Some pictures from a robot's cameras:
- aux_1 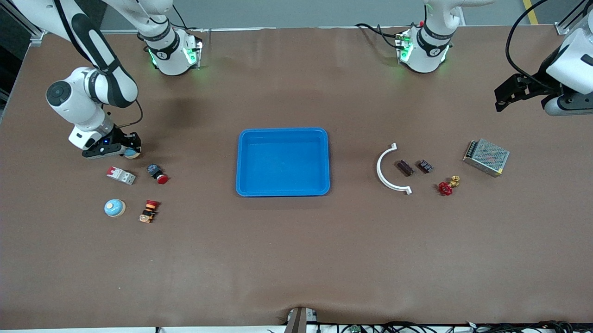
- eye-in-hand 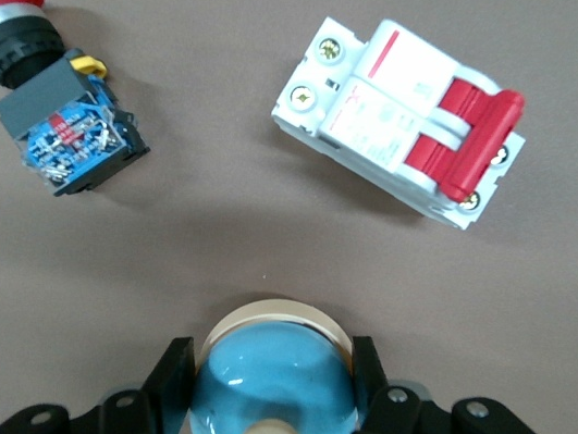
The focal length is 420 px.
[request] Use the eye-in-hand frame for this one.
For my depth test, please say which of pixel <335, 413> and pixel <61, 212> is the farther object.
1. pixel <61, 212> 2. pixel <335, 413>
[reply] 1
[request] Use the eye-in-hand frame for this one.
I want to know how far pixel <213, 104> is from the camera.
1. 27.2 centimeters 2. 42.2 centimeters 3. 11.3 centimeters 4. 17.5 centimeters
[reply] 4
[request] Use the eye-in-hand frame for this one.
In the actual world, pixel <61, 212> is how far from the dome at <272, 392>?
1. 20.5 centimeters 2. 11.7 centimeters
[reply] 2
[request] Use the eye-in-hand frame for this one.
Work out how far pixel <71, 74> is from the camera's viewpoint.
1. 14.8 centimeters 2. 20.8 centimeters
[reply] 1
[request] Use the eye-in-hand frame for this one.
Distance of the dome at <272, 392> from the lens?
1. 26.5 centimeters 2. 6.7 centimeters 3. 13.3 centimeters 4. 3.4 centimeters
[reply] 3
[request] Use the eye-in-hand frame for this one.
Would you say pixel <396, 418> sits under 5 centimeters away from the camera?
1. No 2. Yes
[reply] 1
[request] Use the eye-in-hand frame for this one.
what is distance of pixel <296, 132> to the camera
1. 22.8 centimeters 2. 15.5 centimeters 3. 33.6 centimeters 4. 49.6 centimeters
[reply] 2
